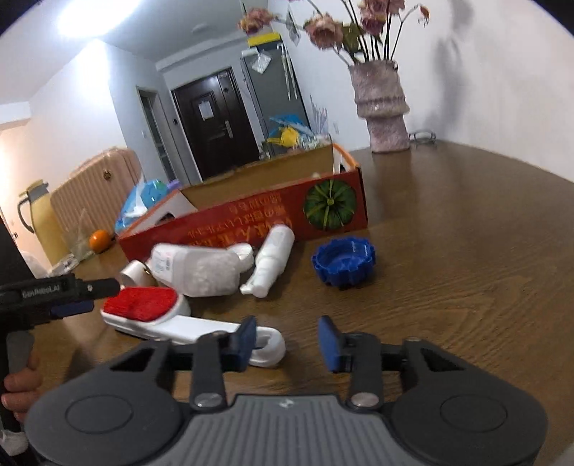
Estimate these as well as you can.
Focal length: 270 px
The blue ribbed cap at (x=344, y=260) or the point at (x=99, y=385), farther from camera?
Answer:
The blue ribbed cap at (x=344, y=260)
At what distance from the camera does the small white spray bottle at (x=271, y=263) appear in cm?
Answer:
24.2 cm
What's the range from the camera to the point at (x=385, y=118) in cm?
Answer:
55.1 cm
please estimate depth for the point at (x=498, y=290)
(Unit: cm)
Answer:
15.6 cm
How far back from the lens is the point at (x=106, y=307) in cm?
Answer:
24.1 cm
Roughly how far is the point at (x=195, y=60) from the blue ribbed cap at (x=344, y=260) in the actual scene in cm?
Answer:
514.2 cm
